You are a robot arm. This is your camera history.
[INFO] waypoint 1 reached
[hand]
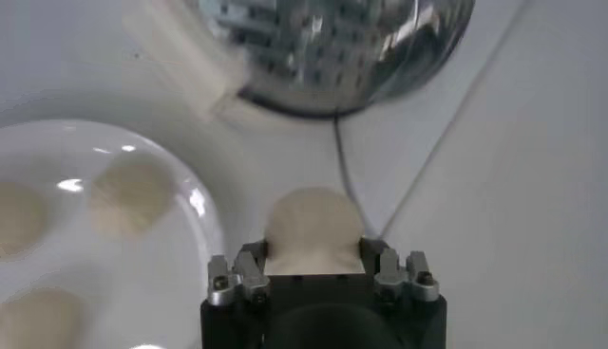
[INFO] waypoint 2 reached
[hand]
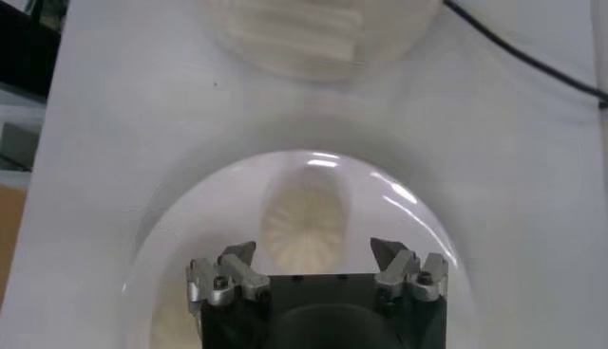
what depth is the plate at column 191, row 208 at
28.2 centimetres
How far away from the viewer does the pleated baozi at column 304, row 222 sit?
30.3 centimetres
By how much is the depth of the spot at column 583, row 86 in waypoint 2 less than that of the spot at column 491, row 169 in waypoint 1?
30.0 centimetres
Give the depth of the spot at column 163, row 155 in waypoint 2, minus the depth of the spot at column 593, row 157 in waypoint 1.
-50.9 centimetres
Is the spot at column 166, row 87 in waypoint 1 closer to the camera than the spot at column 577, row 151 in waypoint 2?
no
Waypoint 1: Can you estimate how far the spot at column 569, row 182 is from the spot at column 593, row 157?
12.6 centimetres
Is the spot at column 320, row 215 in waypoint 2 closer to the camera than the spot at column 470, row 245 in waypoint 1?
yes
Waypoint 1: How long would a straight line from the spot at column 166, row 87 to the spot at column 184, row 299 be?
27.5 centimetres
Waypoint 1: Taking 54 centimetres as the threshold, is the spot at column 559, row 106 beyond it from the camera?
yes
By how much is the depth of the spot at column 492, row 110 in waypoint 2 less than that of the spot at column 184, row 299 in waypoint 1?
7.0 centimetres
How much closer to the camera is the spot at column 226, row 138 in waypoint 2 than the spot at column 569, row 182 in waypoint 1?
45.8 centimetres
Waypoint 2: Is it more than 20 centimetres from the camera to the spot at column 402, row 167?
yes
